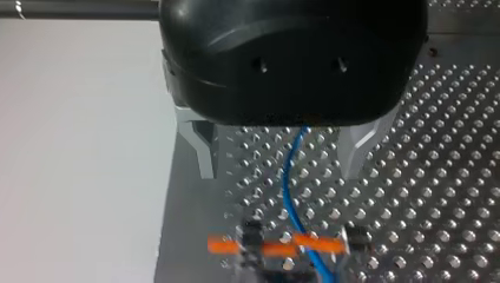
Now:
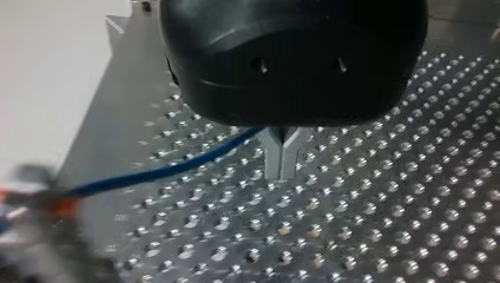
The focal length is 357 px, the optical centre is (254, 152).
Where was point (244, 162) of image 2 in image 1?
[314, 163]
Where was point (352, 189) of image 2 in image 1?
[409, 177]
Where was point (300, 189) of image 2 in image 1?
[366, 182]
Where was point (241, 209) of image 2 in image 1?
[321, 201]
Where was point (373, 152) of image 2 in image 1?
[421, 145]
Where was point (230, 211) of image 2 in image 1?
[313, 204]
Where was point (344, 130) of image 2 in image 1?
[394, 128]
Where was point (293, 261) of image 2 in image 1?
[372, 239]
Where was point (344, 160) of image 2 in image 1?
[398, 154]
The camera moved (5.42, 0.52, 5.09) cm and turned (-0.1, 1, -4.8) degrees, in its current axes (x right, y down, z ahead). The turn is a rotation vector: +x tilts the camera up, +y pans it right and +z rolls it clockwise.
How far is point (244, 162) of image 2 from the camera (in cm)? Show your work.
Match in image 1: (314, 163)
Lens distortion: small
Without the rotation = (314, 163) rotated by (0.1, -1, 4.8) degrees = (307, 167)
Disparity in x = 307 - 244 = 63 px
Pixels from centre = 307 - 254 = 53 px
Depth = (focal length × move right - pixels from centre × move ahead) / disparity = (357 × 5.42 - 53 × 5.09) / 63 = (1934.94 - 269.77) / 63 = 1665.17 / 63 = 26.4 cm
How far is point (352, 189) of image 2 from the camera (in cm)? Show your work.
Match in image 1: (409, 177)
Lens distortion: small
Without the rotation = (409, 177) rotated by (0.1, -1, 4.8) degrees = (399, 189)
Disparity in x = 399 - 352 = 47 px
Pixels from centre = 399 - 254 = 145 px
Depth = (focal length × move right - pixels from centre × move ahead) / disparity = (357 × 5.42 - 145 × 5.09) / 47 = (1934.94 - 738.05) / 47 = 1196.89 / 47 = 25.5 cm
